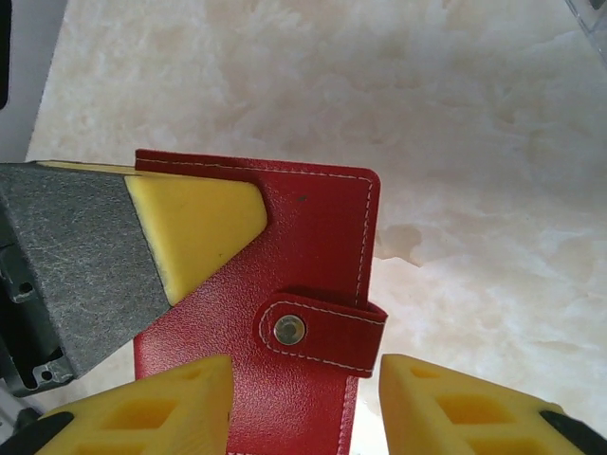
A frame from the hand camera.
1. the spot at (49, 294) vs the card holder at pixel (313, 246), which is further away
The card holder at pixel (313, 246).
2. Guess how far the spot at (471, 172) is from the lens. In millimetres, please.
Roughly 247 millimetres.
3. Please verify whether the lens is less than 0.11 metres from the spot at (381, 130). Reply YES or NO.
NO.
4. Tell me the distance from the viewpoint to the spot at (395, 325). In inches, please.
Roughly 10.1 inches.
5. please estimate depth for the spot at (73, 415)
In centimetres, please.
Roughly 6.4 centimetres.
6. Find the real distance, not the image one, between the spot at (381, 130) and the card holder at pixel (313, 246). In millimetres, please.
Roughly 186 millimetres.
